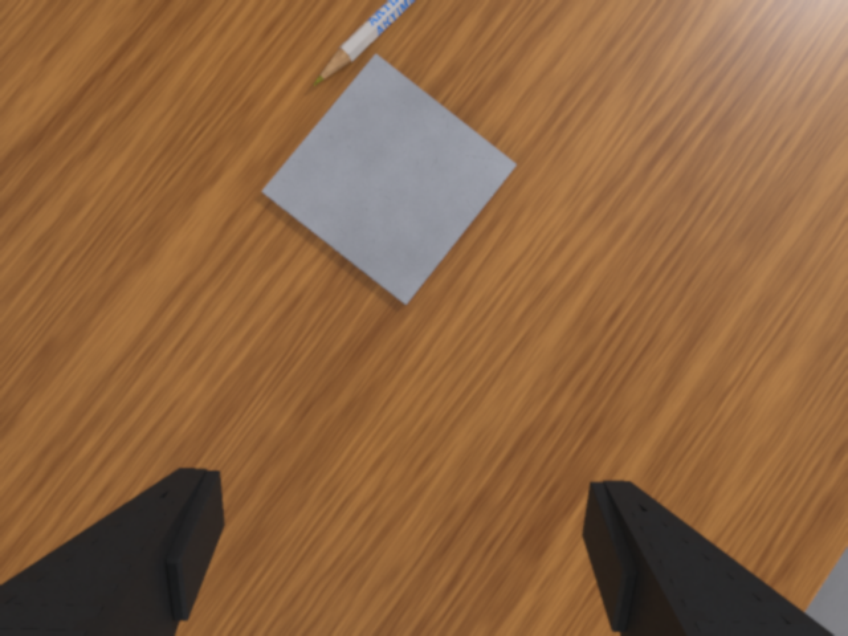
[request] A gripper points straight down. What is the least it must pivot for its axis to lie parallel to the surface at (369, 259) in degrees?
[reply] 90 deg
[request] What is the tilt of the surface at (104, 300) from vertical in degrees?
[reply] 90 deg
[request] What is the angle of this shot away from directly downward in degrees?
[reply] 5 deg
